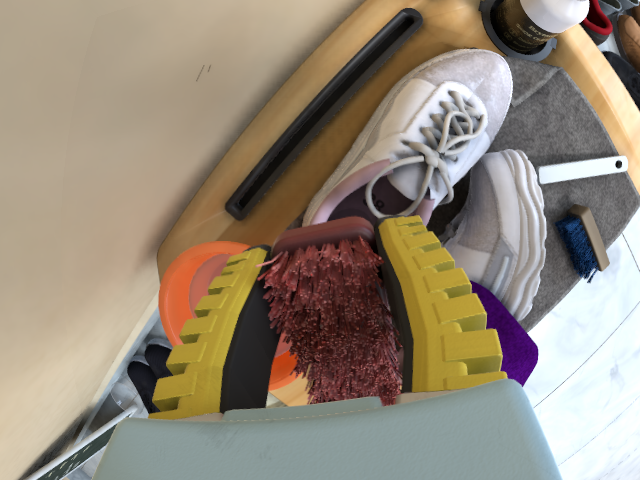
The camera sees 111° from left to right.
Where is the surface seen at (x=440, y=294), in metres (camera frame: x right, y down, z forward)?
(0.032, 0.014, 0.082)

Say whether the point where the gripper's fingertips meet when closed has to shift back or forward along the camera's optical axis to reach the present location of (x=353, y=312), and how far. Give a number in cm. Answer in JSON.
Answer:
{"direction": "back", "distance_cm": 2.5}

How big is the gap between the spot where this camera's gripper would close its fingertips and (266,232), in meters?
0.21

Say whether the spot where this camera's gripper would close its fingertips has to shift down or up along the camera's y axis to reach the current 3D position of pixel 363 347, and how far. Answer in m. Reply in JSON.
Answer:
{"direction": "down", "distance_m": 0.033}

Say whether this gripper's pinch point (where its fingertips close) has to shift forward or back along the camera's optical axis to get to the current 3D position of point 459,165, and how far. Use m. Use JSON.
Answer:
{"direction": "forward", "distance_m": 0.070}

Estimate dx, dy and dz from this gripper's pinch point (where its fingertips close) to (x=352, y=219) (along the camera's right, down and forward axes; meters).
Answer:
(0.009, -0.019, -0.009)

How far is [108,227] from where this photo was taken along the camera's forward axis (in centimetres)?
22.3

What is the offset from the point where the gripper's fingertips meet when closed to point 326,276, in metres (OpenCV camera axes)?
(-0.002, 0.001, -0.029)

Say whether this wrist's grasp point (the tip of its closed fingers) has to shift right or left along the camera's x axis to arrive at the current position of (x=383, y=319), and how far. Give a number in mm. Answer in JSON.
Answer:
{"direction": "right", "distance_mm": 20}

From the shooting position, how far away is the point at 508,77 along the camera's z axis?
8.89 inches

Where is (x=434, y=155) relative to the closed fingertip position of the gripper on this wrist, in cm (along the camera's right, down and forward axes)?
(6.9, -6.5, 5.6)

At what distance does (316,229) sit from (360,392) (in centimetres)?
7.5

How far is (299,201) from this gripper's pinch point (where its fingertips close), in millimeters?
199

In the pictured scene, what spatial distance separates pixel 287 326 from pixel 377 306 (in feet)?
0.11

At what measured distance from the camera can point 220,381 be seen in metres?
0.08

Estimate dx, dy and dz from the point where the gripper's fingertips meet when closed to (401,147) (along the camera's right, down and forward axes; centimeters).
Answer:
(4.8, -7.0, 6.2)

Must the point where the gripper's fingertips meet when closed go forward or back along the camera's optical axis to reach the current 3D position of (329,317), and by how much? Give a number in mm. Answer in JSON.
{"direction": "back", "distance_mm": 21}

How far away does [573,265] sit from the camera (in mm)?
309

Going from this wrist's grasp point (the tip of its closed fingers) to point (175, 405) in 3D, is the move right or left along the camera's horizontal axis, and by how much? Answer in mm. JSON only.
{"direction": "left", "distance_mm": 41}

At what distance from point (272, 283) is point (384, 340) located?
0.05 meters
